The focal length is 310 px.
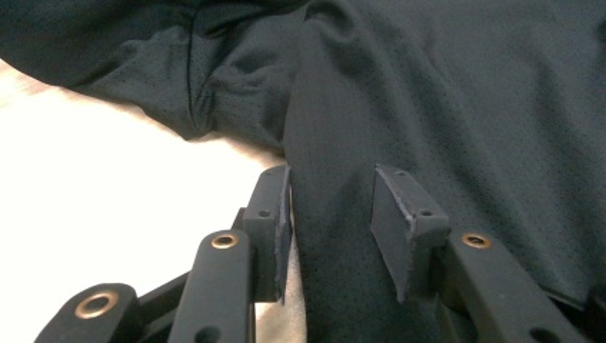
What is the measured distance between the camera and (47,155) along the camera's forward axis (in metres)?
0.118

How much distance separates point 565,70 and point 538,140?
54mm

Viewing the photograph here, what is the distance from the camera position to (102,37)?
0.121m

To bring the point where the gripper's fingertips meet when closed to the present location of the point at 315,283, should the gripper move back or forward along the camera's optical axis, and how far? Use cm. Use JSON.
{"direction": "back", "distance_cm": 2.2}

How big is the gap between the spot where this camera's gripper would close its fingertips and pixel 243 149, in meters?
0.039

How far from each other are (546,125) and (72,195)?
0.636 ft

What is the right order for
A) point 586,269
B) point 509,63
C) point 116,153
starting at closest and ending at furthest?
point 586,269, point 116,153, point 509,63

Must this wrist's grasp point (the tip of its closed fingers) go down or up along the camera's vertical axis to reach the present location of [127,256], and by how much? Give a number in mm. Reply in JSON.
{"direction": "down", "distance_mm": 22}

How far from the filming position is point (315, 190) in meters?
0.102

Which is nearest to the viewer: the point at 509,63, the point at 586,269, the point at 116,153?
the point at 586,269

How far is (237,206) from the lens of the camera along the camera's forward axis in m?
0.115

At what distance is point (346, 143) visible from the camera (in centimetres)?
11.4

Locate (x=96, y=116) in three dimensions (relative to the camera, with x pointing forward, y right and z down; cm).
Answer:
(12.7, -8.5, -2.3)

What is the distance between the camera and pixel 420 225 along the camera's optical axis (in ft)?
0.219

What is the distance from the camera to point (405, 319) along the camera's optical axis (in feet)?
0.285

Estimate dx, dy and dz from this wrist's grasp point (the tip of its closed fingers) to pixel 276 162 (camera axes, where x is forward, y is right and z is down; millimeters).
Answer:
(1, -20, -10)

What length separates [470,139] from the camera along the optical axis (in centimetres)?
11.3

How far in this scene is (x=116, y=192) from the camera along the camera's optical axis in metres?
0.114

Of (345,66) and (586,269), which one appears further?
(345,66)

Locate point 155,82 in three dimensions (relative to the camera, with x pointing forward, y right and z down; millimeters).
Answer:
(123, -59, -36)

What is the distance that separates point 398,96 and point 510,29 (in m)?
0.102

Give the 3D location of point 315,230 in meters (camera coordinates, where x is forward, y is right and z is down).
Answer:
(0.097, 0.004, 0.019)

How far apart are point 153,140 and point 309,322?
0.091 metres

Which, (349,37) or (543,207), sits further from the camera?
(349,37)

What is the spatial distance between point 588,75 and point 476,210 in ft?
0.383

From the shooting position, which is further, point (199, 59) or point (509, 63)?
point (509, 63)

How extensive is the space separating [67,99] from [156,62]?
0.042 metres
